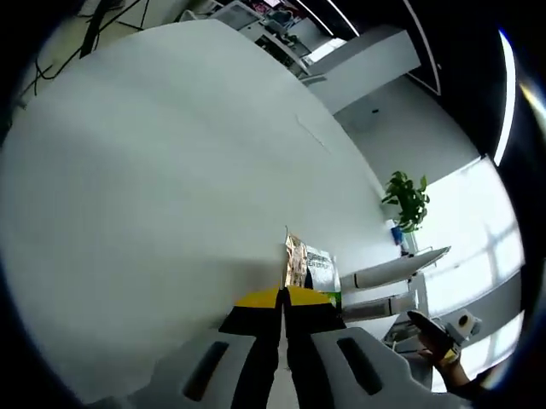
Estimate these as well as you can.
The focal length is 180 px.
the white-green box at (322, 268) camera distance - 236 mm
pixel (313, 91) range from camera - 2430 mm
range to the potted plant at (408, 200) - 826 mm
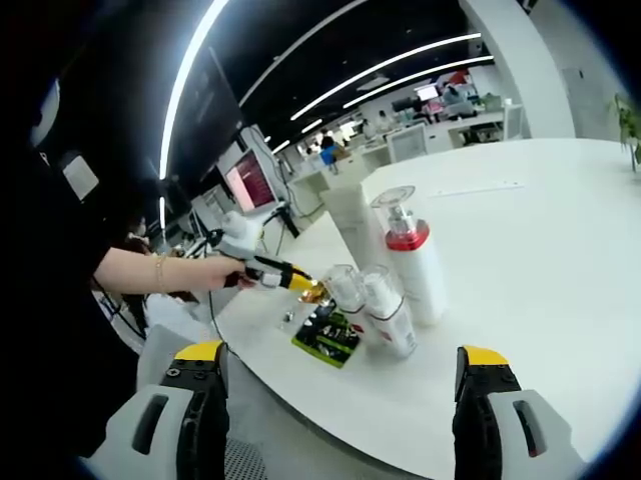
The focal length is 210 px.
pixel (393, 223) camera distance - 184 mm
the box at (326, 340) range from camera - 289 mm
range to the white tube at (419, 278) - 192 mm
